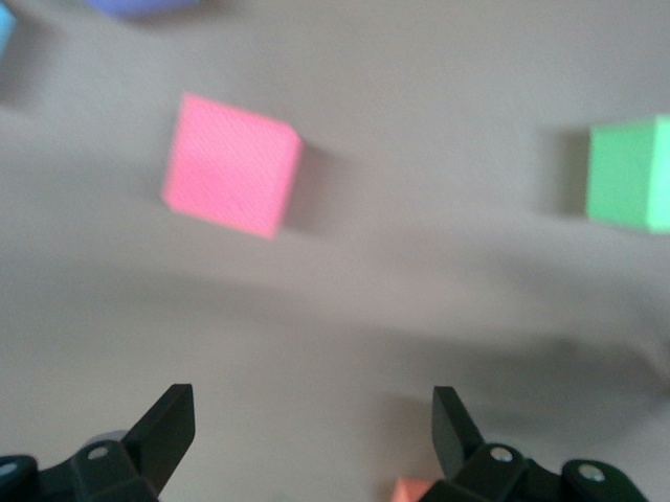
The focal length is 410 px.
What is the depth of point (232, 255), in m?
0.294
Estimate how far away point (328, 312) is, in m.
0.304
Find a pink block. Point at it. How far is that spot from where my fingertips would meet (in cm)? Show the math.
Where the fingertips would meet: pixel (312, 408), depth ≈ 16.4 cm
Pink block: pixel (233, 161), depth ≈ 22.0 cm
Forward = object depth - fingertip depth = 22.0 - 16.4 = 5.6 cm
Right of the fingertips ≈ -4.6 cm
Down from the fingertips ≈ -11.3 cm
Total distance = sqrt(forward^2 + right^2 + down^2) = sqrt(5.6^2 + (-4.6)^2 + (-11.3)^2) = 13.4 cm
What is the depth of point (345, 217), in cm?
28.9
